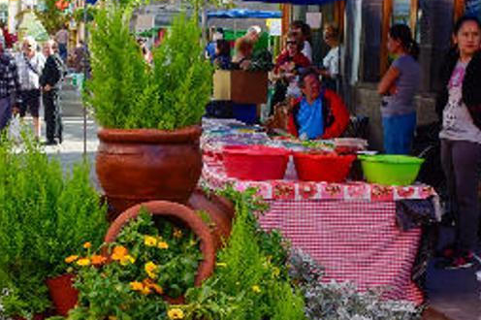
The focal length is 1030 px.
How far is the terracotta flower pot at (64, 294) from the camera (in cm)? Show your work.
Endpoints: (53, 276), (66, 314)
True size ~ 17.2 cm
Apparent size = sqrt((66 - 53)**2 + (314 - 276)**2) = 40 px
Depth = focal length * true size / apparent size = 1030 * 17.2 / 40 = 442.9 cm
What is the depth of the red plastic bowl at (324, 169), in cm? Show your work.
Endpoints: (292, 158), (356, 158)
True size ~ 41.5 cm
Apparent size = 356 - 292 = 64 px
Depth = focal length * true size / apparent size = 1030 * 41.5 / 64 = 667.9 cm
